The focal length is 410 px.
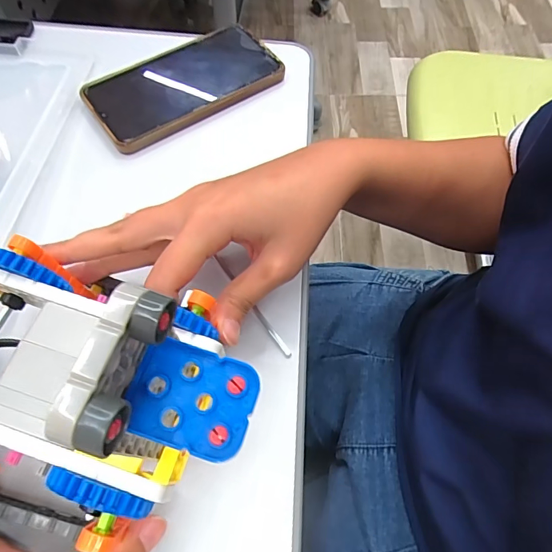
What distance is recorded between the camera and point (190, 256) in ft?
0.668

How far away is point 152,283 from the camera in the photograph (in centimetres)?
20.0

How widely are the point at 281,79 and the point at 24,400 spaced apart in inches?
12.19

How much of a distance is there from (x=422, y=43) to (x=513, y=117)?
710mm

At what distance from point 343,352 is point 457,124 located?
561mm

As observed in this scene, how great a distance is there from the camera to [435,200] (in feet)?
0.930

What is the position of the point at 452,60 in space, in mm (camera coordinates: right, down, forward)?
(325, -396, 760)

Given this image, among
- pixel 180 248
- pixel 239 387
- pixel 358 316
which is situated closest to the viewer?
pixel 239 387

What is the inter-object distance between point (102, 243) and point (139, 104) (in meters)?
0.158

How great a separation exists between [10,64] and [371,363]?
0.420 metres

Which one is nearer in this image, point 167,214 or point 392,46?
point 167,214

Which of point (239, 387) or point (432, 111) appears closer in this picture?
point (239, 387)

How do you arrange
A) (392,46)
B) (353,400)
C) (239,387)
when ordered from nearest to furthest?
(239,387) → (353,400) → (392,46)

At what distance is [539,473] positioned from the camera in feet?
0.703

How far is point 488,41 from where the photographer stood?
1.275 meters

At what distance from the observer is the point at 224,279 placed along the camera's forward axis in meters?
0.282

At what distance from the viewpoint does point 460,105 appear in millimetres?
749

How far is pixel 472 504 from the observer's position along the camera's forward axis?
259 mm

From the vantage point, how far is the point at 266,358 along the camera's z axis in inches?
10.10

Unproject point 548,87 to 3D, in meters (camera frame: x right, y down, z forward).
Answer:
(0.484, -0.334, 0.736)

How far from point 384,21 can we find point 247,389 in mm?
1544

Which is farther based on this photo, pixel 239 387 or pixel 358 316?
pixel 358 316

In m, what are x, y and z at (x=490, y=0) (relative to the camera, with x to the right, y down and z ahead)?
(0.690, -0.885, 1.332)
